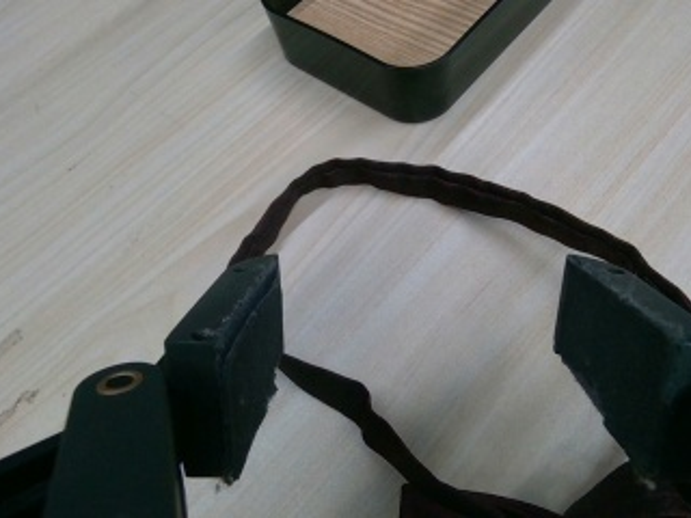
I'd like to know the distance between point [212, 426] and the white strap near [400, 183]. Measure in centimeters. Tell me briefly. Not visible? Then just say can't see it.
can't see it
Locate a dark strap and estimate the distance from the camera (centimeters). Not visible? Then just say can't see it.
[430, 184], 18.1 cm
